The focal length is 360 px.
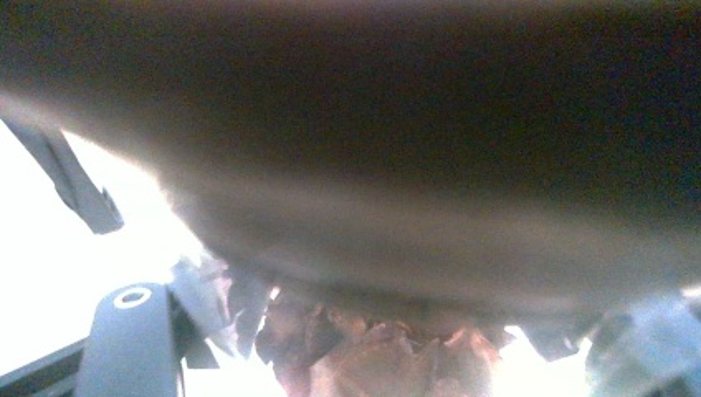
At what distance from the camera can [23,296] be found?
0.569 feet

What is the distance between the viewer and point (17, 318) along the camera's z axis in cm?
16.7

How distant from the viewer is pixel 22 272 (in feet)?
0.597

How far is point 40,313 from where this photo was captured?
16.8cm
